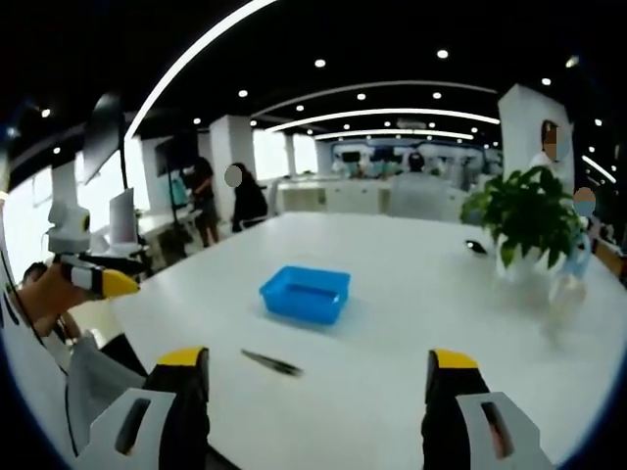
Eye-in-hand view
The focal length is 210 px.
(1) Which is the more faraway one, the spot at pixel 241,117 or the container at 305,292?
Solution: I'd go with the spot at pixel 241,117.
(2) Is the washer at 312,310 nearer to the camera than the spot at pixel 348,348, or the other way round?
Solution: I can't find the washer in this picture.
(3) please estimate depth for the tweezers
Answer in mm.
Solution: Somewhere near 305 millimetres.
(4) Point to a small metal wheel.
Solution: I don't see a small metal wheel.
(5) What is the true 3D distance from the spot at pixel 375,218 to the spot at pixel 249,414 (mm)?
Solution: It comes to 1014 millimetres.
